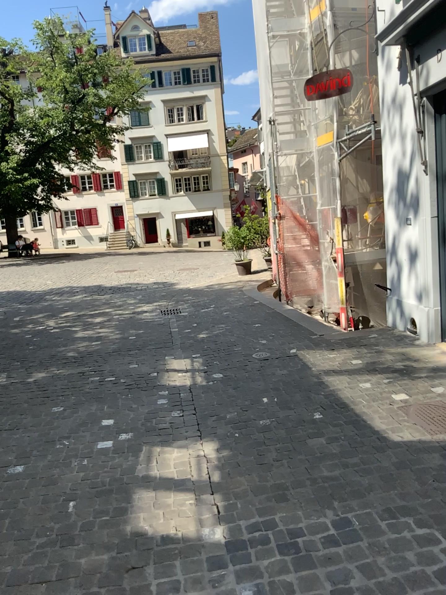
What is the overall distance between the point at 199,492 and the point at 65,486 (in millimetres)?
816

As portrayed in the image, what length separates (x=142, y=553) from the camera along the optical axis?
88.7 inches

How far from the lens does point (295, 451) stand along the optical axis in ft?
10.2

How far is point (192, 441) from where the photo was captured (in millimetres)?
3385

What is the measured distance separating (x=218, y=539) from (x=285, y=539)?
1.03 ft

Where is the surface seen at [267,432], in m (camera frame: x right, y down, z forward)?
(0.30, 0.94, 3.41)

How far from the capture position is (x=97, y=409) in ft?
13.4

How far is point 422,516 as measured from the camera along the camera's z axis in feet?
7.56

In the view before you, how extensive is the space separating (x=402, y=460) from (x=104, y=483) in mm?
1720

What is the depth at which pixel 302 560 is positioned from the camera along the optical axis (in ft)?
6.92

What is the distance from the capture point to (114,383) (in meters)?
4.72

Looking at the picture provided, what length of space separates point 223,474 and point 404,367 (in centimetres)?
227

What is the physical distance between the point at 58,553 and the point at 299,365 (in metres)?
2.99

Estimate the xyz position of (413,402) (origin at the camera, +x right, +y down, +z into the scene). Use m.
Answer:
(1.39, 0.78, 3.63)

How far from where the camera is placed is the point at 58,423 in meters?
3.86

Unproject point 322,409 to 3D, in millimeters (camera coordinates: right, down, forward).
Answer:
(739, 845, 3701)

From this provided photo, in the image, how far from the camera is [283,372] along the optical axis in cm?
465
